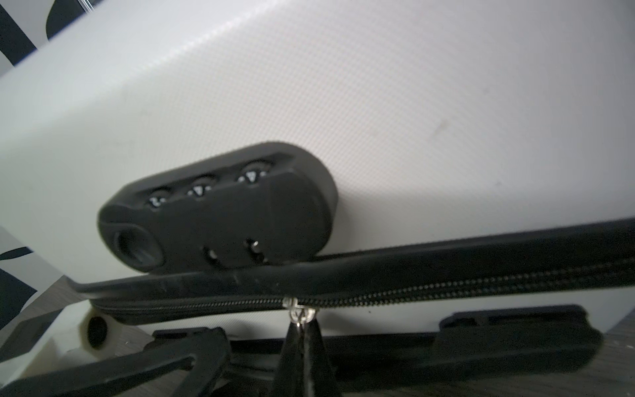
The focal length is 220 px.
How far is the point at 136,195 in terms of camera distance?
65mm

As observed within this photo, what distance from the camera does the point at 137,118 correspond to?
0.060 m

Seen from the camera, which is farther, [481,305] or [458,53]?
[481,305]

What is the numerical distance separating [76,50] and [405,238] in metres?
0.113

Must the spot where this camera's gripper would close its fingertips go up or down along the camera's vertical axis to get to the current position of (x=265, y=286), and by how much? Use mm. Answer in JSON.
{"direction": "up", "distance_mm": 22}

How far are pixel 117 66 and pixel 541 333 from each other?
0.148 metres

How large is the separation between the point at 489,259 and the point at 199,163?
0.275 ft

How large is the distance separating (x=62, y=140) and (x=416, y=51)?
3.88 inches

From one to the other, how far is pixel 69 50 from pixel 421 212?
115mm

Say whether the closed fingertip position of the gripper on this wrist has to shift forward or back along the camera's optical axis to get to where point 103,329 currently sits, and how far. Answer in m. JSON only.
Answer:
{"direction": "forward", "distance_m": 0.037}

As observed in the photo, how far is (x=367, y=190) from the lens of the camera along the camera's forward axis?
0.197 feet

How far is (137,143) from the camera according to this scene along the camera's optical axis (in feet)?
0.209

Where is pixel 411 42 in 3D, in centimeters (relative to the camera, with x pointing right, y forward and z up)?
(2.1, 4.4, 2.9)

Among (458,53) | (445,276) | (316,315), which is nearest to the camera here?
(458,53)

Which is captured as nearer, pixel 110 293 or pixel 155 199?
pixel 155 199

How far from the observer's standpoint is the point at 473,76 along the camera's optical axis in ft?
0.146

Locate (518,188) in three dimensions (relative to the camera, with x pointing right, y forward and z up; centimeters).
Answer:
(5.1, 5.3, 0.2)

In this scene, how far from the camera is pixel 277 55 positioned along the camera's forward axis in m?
0.048

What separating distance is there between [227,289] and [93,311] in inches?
4.19

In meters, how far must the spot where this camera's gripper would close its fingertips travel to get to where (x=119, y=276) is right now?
0.085

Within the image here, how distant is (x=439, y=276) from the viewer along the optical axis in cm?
6.7

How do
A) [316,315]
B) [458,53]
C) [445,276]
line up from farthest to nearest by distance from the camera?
1. [316,315]
2. [445,276]
3. [458,53]

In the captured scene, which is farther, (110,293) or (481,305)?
(110,293)

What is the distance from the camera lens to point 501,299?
7.7cm

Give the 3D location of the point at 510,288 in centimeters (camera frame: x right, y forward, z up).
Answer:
(6.0, 6.4, -2.4)

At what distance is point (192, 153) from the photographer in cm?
6.3

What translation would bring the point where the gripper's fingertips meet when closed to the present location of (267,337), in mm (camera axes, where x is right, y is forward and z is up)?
(-18, 21, -17)
